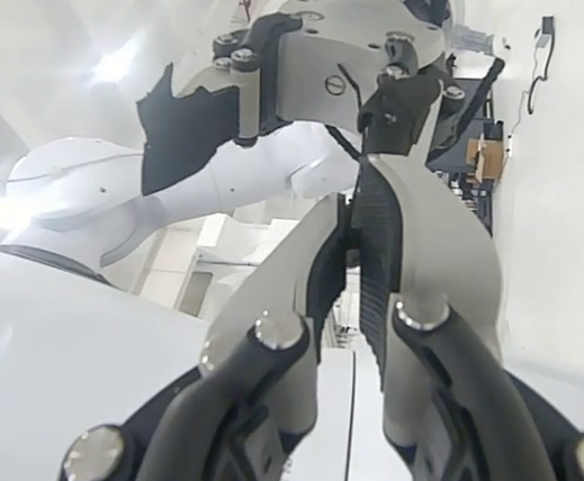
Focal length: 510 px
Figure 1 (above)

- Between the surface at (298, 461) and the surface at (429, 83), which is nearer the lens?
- the surface at (429, 83)
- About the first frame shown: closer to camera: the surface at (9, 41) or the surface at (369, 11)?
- the surface at (369, 11)
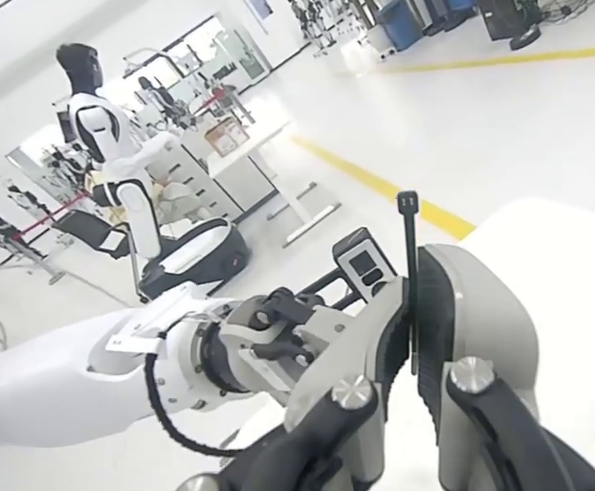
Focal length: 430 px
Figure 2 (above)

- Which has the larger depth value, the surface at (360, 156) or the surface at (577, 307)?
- the surface at (360, 156)
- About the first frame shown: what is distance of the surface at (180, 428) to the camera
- 7.7 centimeters
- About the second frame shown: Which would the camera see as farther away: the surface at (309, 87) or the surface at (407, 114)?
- the surface at (309, 87)
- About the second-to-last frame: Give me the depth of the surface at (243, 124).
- 19.7 centimeters
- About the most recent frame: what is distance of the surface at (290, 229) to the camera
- 314.2 centimeters
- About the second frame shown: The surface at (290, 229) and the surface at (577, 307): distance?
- 275.3 centimeters
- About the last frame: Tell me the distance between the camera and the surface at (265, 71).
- 671.1 centimeters
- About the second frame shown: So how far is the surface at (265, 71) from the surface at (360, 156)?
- 385.0 centimeters
